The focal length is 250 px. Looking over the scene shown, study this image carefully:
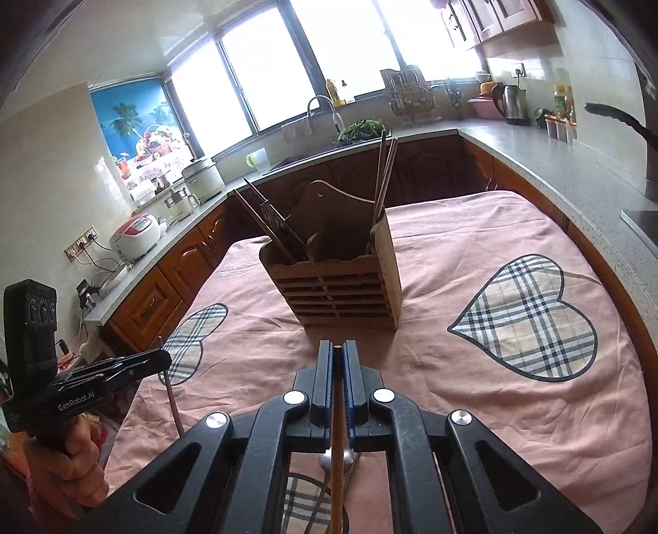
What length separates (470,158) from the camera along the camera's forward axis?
910mm

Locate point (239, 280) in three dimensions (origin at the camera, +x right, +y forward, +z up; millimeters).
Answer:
(-218, 551, 3)

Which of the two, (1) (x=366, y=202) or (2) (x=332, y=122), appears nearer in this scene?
(1) (x=366, y=202)

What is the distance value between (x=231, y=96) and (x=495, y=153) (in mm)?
2146

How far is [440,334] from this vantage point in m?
0.280

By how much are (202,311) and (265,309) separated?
18.2cm

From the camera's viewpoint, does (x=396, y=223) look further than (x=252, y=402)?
Yes

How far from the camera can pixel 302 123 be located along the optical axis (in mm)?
1576

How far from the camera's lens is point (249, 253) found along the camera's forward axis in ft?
2.131

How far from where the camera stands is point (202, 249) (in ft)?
4.208

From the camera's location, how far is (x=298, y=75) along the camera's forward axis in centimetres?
149.7

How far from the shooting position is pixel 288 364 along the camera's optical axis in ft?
1.057

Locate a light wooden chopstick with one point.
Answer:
[337, 452]

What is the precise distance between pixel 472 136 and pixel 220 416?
3.716 feet

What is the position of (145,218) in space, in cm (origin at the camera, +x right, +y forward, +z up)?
(-105.2, 108.9, 35.4)

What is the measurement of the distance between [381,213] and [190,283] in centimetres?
121.8

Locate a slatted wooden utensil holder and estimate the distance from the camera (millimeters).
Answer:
(341, 283), 283 millimeters

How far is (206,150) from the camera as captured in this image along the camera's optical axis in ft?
6.657

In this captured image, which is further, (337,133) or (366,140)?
(337,133)
